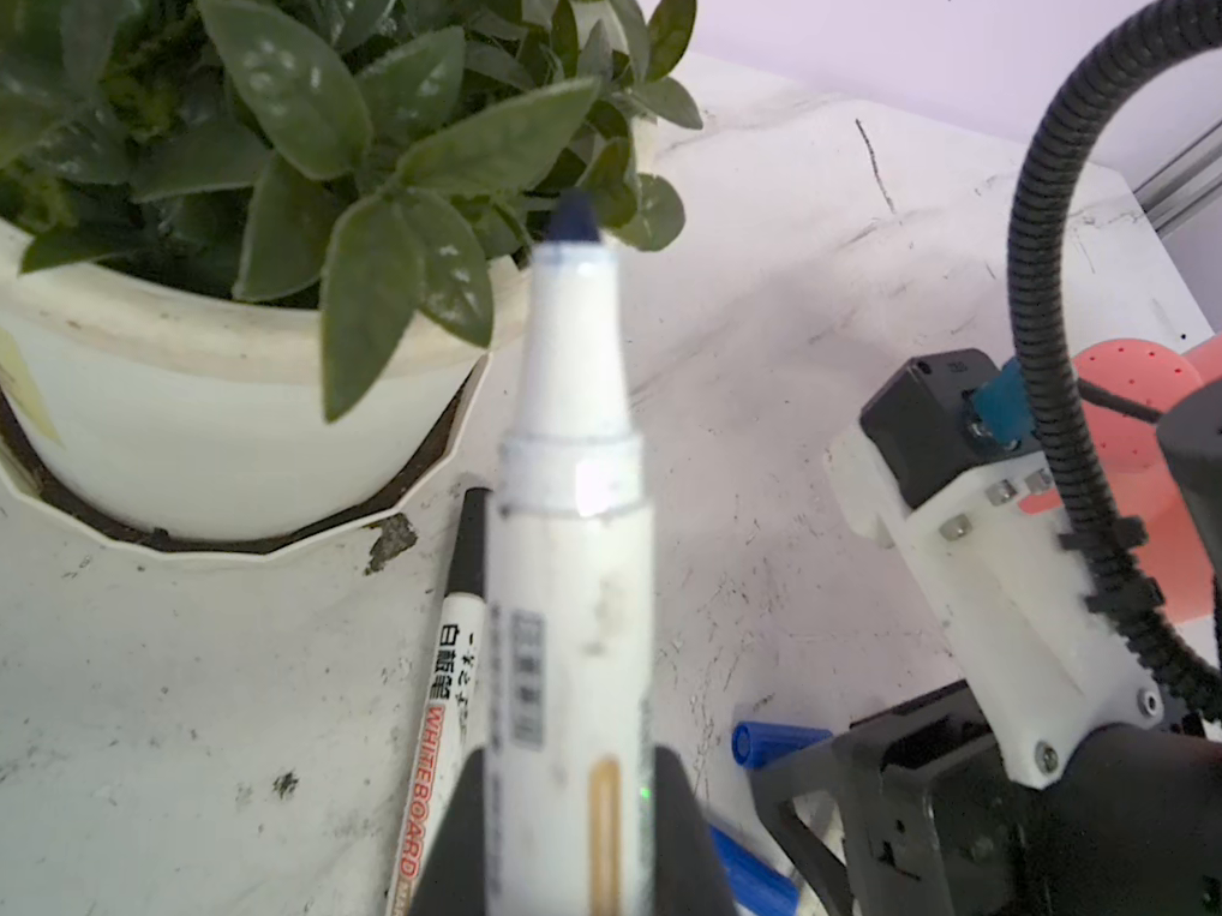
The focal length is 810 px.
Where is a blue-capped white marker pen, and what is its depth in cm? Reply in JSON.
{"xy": [570, 537], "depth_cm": 6.1}
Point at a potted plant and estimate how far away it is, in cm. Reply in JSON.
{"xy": [155, 57], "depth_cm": 12.7}
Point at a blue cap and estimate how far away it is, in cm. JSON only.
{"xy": [771, 902], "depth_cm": 24.4}
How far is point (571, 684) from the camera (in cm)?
6.2
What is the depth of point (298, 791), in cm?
21.9
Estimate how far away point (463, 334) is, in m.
0.11
